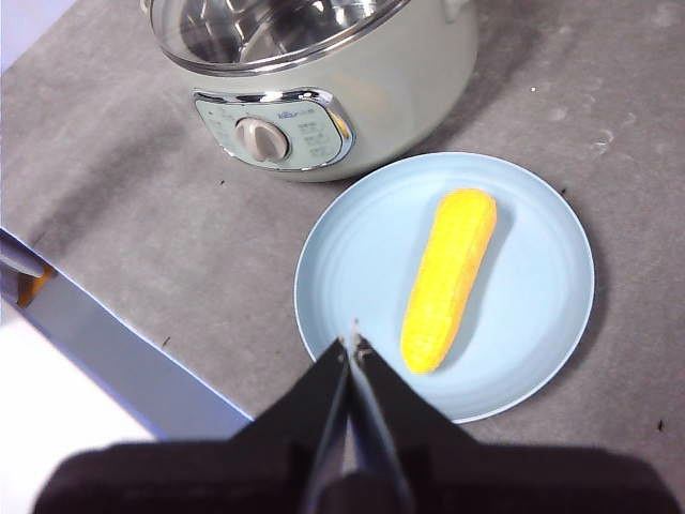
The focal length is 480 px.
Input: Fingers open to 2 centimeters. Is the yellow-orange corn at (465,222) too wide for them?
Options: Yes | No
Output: Yes
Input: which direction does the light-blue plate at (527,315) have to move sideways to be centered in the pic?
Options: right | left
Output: left
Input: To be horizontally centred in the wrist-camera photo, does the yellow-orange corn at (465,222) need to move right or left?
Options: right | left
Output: left
